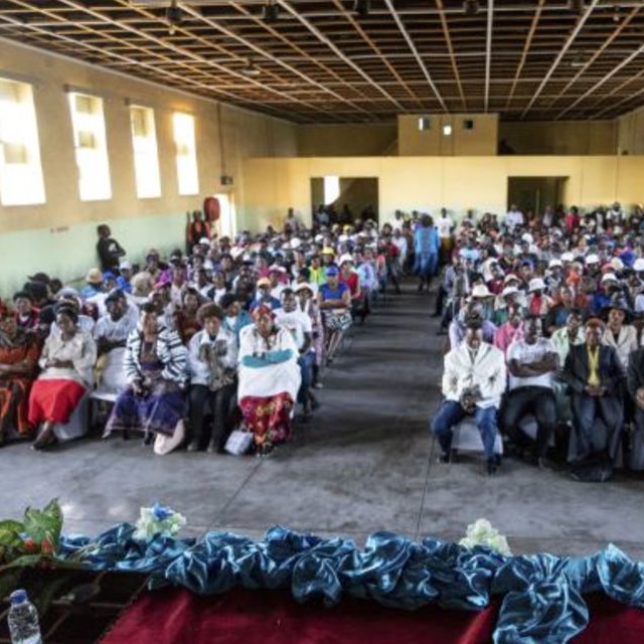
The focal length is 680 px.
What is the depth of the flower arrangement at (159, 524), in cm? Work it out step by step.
Opposite edges: (134, 528), (186, 519)
True size ≈ 27.5 cm
Size in pixels = √((186 − 134)² + (528 − 519)²) = 53 px
Depth = focal length × true size ÷ size in pixels = 680 × 27.5 ÷ 53 = 352.8 cm
